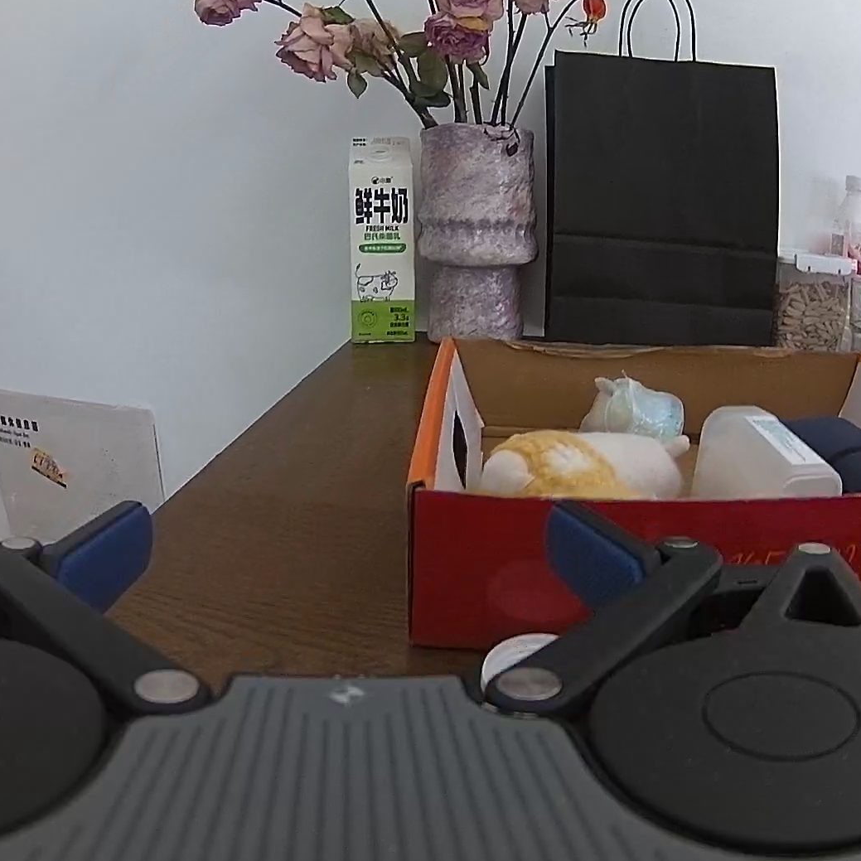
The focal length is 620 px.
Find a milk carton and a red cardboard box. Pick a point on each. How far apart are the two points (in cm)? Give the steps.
Milk carton: pixel (379, 163), depth ~ 67.9 cm
Red cardboard box: pixel (486, 586), depth ~ 20.9 cm
Offset in the image plane ~ 29.8 cm
Depth offset = 67.9 - 20.9 = 47.0 cm
Total distance = sqrt(offset in the image plane**2 + depth offset**2) = sqrt(29.8**2 + 47.0**2) = 55.7 cm
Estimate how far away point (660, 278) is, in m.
0.60
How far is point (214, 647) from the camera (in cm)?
23.0
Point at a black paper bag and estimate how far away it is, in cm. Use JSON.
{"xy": [660, 152], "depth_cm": 57.7}
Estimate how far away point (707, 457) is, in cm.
26.1
